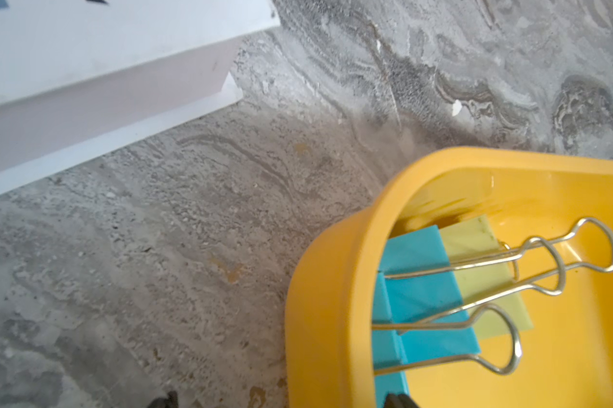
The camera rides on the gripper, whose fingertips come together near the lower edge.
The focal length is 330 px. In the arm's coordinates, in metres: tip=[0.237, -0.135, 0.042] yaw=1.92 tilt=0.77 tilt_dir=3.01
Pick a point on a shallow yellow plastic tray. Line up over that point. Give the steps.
Shallow yellow plastic tray: at (528, 162)
Spot straight below the gripper: (283, 402)
Gap right in the image ~ 0.064 m
Gap up in the image ~ 0.065 m
Image right, in the arm's axes = (cos(yaw), sin(yaw)) = (cos(1.92), sin(1.92)) = (-0.342, 0.940)
Image up, in the arm's axes = (-sin(yaw), cos(yaw)) = (-0.940, -0.342)
Move = gap right * image right + gap up * image up = 0.064 * (-0.342, 0.940) + 0.065 * (-0.940, -0.342) = (-0.083, 0.038) m
Target = tip + move = (0.237, -0.135) + (-0.083, 0.038) = (0.154, -0.097) m
Distance to move = sqrt((-0.083)**2 + 0.038**2) = 0.091 m
Lined up already (within 0.02 m)? 0.091 >= 0.02, so no
